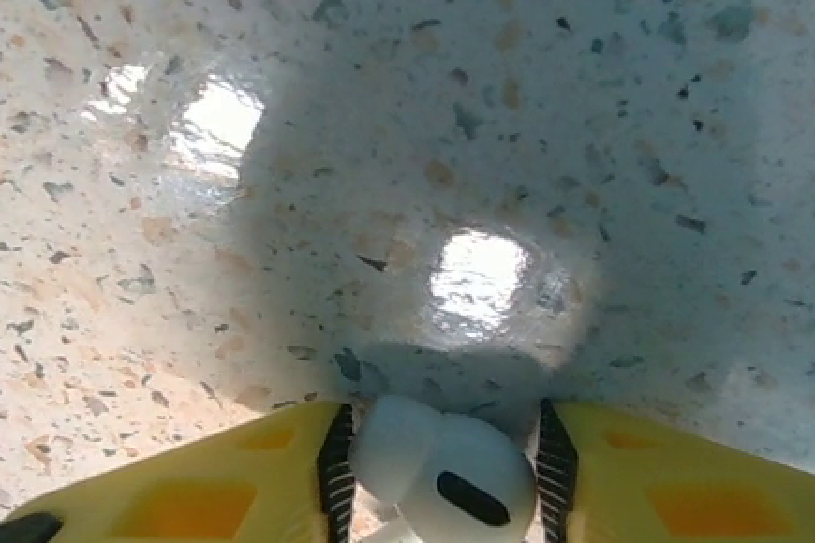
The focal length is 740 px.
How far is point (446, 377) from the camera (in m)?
0.089
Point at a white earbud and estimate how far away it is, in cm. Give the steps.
Position in the image: (448, 480)
Edges: (367, 489), (533, 483)
Size in pixels = √((533 − 367)² + (489 − 483)²) = 166 px
Real size ≈ 2.0 cm
Depth = focal length × real size ÷ size in pixels = 740 × 2.0 ÷ 166 = 8.9 cm
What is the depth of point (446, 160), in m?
0.075
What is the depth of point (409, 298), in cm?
8.4
